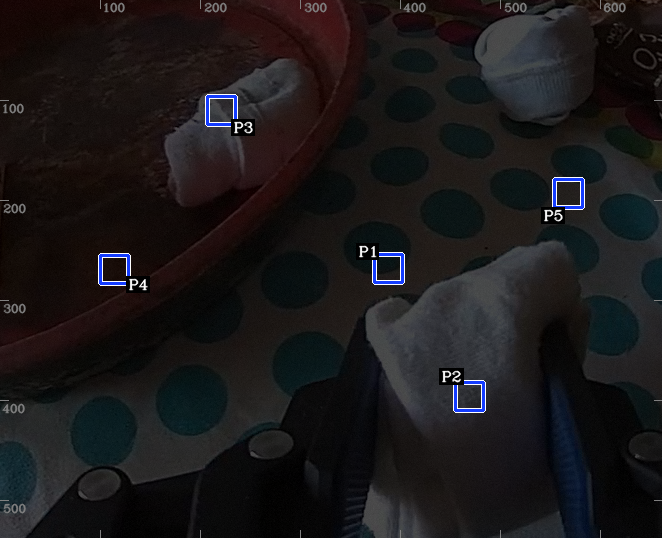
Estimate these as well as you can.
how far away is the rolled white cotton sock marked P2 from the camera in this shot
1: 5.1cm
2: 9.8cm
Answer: 2
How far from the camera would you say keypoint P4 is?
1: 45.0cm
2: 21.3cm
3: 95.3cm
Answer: 2
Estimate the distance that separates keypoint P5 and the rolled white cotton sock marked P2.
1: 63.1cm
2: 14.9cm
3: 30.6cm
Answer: 2
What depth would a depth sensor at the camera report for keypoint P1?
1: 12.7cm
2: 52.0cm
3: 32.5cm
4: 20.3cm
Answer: 4
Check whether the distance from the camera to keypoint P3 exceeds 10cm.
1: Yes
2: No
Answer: 1
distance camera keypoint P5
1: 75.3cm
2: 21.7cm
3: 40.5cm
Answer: 2
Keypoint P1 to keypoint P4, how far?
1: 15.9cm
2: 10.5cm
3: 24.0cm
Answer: 2
